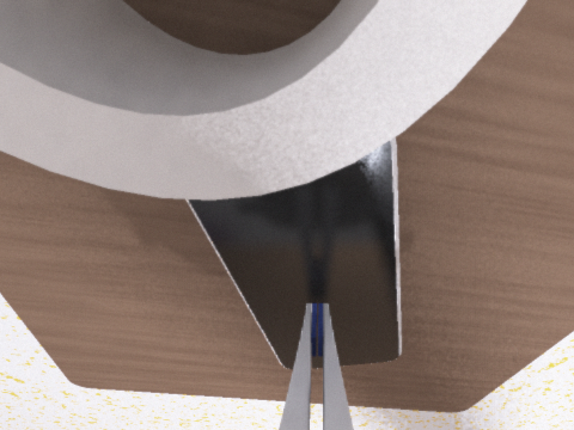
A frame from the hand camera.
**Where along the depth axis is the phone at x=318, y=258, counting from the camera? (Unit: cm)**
~12 centimetres.

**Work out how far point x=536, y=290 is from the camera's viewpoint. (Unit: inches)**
~5 inches.

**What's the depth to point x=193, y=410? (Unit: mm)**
~267 millimetres.

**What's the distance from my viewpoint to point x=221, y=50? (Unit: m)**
~0.09 metres.

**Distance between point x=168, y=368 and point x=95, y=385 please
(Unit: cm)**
~7 centimetres.

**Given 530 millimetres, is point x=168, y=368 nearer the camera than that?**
Yes.

